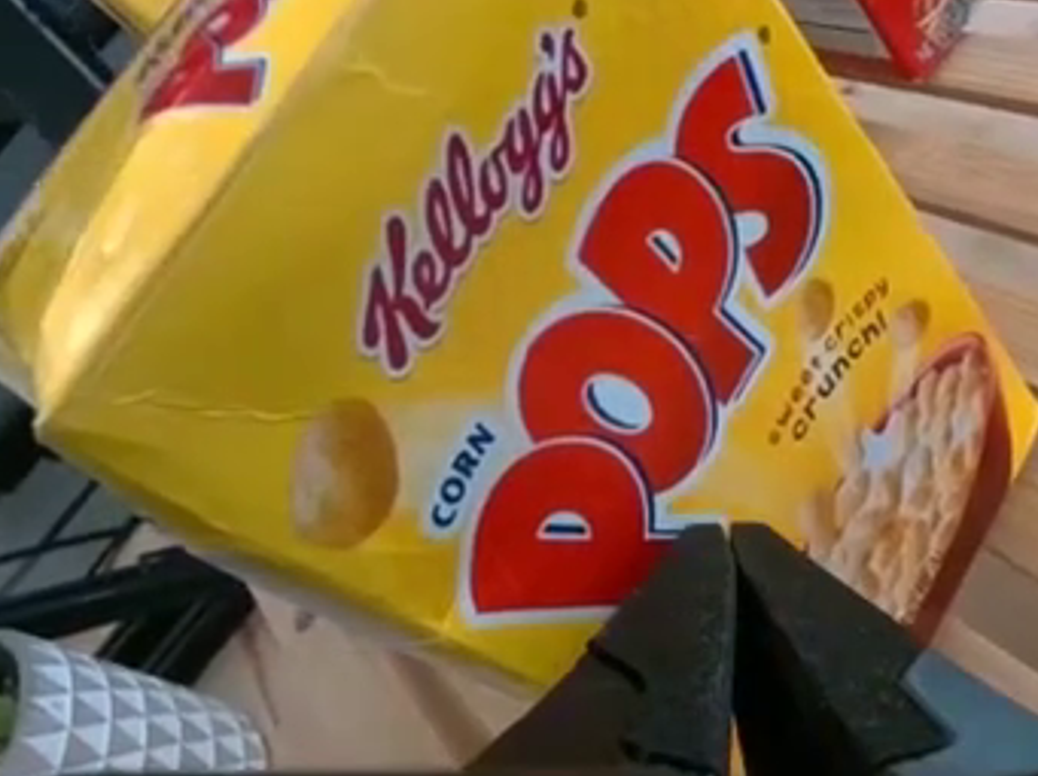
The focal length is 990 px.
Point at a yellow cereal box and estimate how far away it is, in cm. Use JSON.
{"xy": [464, 296], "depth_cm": 9.3}
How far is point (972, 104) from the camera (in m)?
0.201
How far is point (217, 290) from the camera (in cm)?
7.9
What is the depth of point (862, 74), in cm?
22.3
